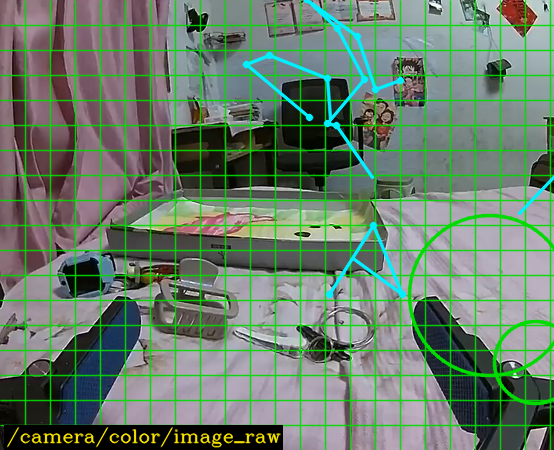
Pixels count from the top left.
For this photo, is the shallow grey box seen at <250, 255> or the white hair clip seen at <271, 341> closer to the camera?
white hair clip
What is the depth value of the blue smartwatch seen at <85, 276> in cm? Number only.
26.4
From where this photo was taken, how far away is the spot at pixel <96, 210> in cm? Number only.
84.4
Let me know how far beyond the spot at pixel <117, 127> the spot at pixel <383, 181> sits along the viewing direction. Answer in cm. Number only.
113.0
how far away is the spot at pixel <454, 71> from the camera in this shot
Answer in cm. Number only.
192.3
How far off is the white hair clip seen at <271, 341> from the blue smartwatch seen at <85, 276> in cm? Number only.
18.3
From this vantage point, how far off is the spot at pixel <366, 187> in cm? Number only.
229.6
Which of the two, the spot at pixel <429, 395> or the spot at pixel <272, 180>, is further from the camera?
spot at pixel <272, 180>
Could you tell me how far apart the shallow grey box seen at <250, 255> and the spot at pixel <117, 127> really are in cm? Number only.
83.1
